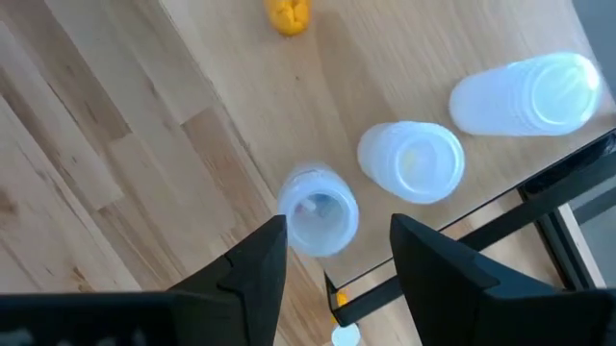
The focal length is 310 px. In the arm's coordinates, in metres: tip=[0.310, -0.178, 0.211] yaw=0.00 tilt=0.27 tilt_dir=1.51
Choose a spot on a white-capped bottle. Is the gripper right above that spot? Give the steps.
White-capped bottle: at (533, 97)
Going straight down, the gripper lands at: (320, 171)
Gap right in the picture ≈ 0.074 m
Gap up in the picture ≈ 0.047 m
Picture right, in the arm's axes = (cos(yaw), sin(yaw)) = (cos(0.00), sin(0.00)) = (1.000, 0.000)
Picture up, in the arm's axes = (-sin(yaw), cos(yaw)) = (0.000, 1.000)
Move = gap right × picture right + gap up × picture up = 0.074 × (1.000, 0.000) + 0.047 × (0.000, 1.000) = (0.074, 0.047) m
Goal = tip + move = (0.310, -0.178) + (0.074, 0.047) = (0.384, -0.131) m
Distance to move = √(0.074² + 0.047²) = 0.088 m
Lined up (within 0.02 m)? 0.088 ≥ 0.02, so no
